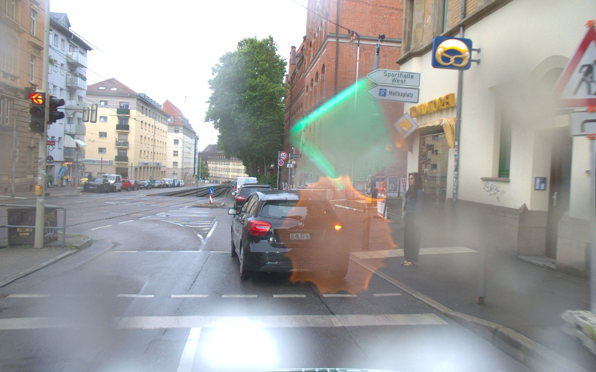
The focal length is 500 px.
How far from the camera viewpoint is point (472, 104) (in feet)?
39.2

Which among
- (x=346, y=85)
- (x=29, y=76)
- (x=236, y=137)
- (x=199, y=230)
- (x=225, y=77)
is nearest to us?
(x=199, y=230)

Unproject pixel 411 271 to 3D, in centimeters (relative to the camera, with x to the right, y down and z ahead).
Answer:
(199, 153, 915)

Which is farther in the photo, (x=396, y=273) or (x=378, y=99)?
(x=378, y=99)

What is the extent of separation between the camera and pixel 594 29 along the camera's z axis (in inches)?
180

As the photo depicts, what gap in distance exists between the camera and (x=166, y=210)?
998 inches

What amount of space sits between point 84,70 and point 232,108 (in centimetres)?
2023

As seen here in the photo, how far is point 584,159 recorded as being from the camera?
26.1 feet

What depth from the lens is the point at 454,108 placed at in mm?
12929

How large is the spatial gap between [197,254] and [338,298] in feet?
15.6

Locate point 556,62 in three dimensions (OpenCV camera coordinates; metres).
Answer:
(4.47, -2.02, 8.83)

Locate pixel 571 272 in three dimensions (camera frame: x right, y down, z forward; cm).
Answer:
(429, 135, 800)

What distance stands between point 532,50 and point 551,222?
3.14m

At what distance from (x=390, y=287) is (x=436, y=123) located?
6737 millimetres

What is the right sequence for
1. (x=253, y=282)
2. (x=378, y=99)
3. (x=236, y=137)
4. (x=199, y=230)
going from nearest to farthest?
(x=253, y=282) → (x=378, y=99) → (x=199, y=230) → (x=236, y=137)

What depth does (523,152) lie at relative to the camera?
382 inches

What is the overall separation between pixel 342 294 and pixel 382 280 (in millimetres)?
1211

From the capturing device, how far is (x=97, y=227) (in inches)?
652

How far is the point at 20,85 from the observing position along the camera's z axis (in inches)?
1527

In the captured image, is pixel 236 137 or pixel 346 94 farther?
pixel 236 137

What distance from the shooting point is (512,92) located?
420 inches

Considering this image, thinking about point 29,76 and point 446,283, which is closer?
point 446,283

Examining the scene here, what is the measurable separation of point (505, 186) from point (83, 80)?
197 ft
